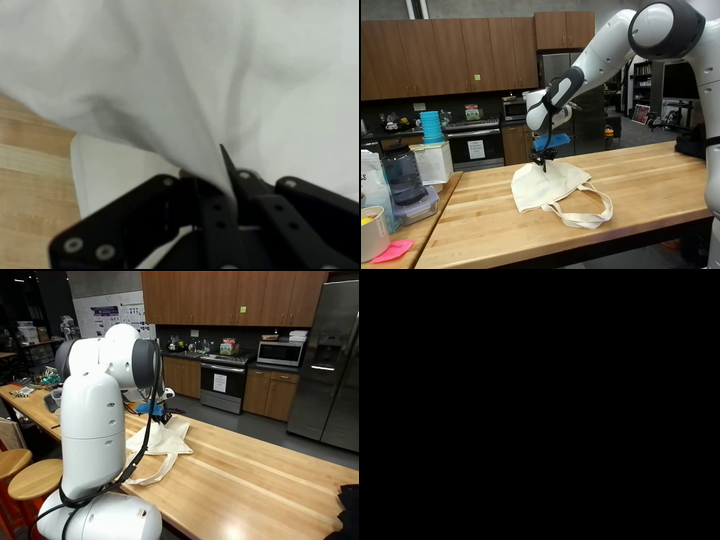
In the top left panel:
estimated 3D distance, pixel (334, 177) to pixel (313, 89): 7.7 centimetres.
range pixel (274, 199) to the bolted linkages at (143, 203): 4.8 centimetres.
the bolted linkages at (143, 203) z-depth: 10.2 centimetres.
depth to pixel (310, 159): 22.6 centimetres.
